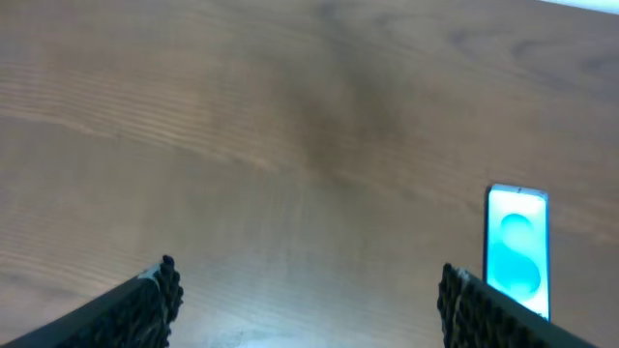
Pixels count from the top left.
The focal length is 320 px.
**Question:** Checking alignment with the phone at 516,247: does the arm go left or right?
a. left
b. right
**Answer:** b

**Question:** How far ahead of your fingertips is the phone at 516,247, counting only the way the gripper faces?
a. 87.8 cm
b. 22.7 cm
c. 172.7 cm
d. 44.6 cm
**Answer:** b

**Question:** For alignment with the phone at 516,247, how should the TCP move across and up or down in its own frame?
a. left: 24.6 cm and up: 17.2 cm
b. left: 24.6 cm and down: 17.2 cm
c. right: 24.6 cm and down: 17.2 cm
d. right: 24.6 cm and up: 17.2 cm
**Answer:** c

